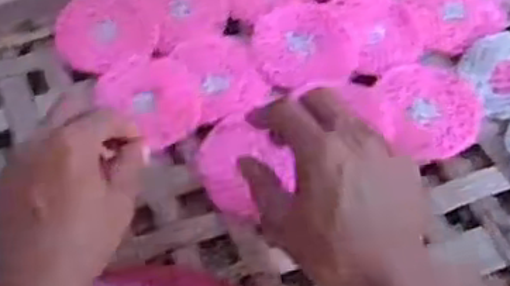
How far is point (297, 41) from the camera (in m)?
0.64
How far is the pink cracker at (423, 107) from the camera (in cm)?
61.2
